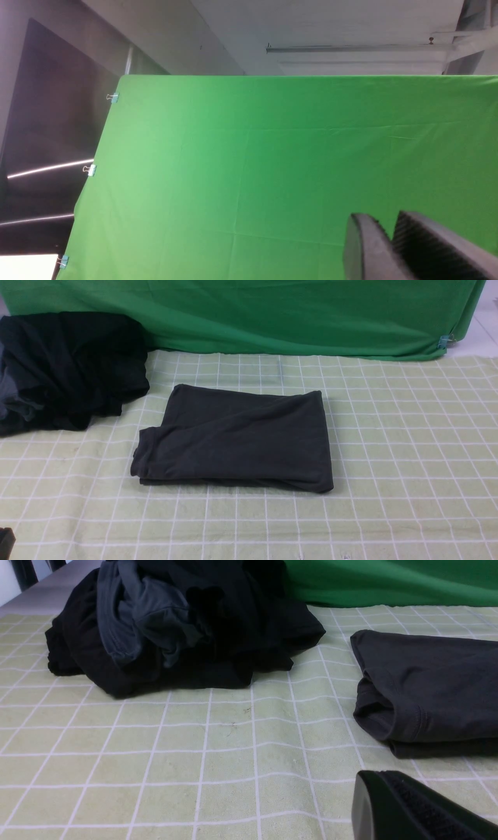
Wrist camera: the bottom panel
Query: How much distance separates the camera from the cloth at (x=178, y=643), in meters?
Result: I'd say 0.357 meters.
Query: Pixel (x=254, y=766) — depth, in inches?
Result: Its depth is about 12.3 inches.
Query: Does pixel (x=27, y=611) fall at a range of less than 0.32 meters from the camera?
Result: no
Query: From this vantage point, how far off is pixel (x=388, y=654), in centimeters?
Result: 46.1 centimeters, roughly.
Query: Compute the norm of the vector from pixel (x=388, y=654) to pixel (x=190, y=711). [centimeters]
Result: I'd say 26.8 centimeters.
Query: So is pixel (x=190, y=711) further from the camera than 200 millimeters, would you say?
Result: yes
